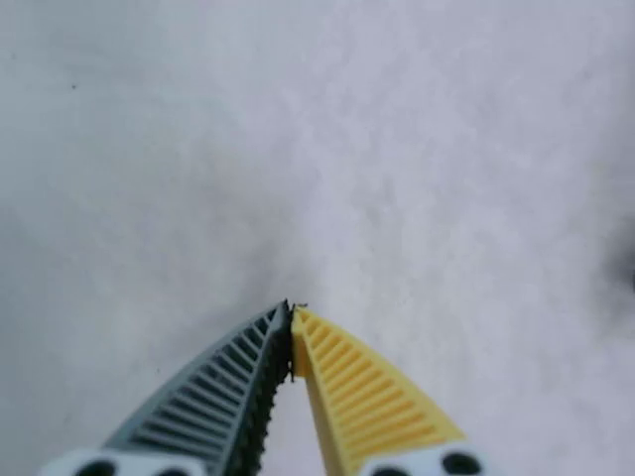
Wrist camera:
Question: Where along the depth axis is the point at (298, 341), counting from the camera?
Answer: 11.5 centimeters.

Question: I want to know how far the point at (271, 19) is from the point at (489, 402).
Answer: 13.2 centimeters.

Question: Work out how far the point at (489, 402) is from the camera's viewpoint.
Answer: 13.7 centimeters.

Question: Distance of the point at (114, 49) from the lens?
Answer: 13.8 centimeters.

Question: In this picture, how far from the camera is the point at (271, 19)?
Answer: 13.2 centimeters.

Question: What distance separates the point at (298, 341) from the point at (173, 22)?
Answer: 10.1 centimeters.

